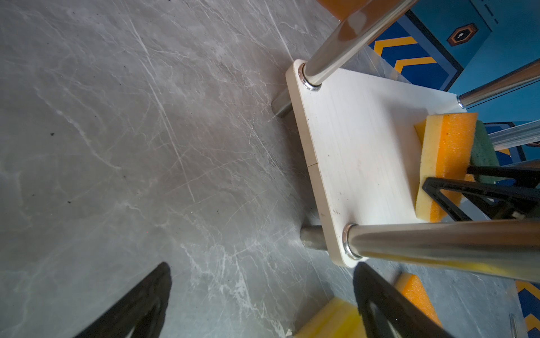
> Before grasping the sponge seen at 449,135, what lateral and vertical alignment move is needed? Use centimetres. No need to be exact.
right: 22, then up: 2
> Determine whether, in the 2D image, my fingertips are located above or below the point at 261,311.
above
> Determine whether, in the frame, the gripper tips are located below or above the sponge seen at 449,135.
below
